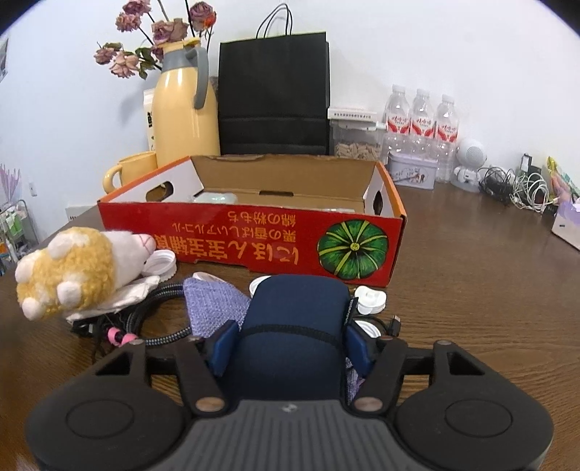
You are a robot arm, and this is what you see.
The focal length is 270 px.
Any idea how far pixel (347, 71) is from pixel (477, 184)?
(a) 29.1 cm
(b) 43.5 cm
(b)
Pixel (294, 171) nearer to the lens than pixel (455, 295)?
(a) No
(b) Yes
(a)
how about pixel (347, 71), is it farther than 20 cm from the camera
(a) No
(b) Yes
(b)
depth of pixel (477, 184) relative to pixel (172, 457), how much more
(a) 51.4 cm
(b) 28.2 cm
(a)
